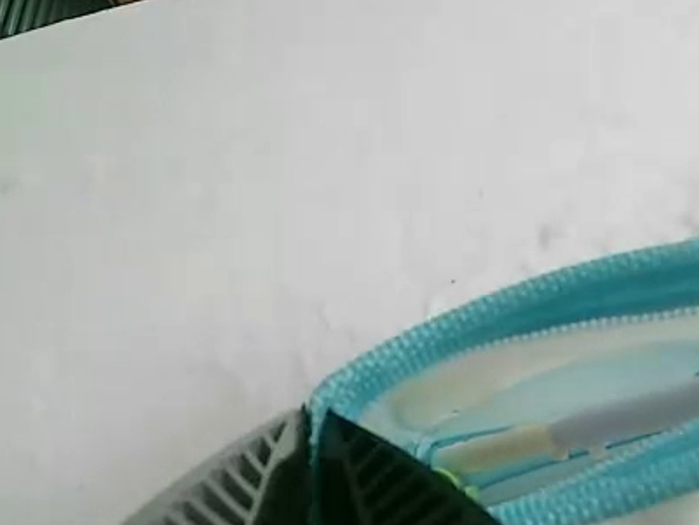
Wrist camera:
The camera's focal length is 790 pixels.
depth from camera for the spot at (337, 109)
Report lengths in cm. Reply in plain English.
The spot at (337, 109) sits 45 centimeters from the camera.
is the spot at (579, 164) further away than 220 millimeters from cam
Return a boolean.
True
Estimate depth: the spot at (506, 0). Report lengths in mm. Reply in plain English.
The distance between the lens and the spot at (506, 0) is 459 millimeters.
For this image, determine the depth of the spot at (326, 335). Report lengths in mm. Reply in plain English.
Seen from the camera, the spot at (326, 335) lies at a depth of 372 millimeters.
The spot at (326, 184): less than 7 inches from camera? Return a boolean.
False
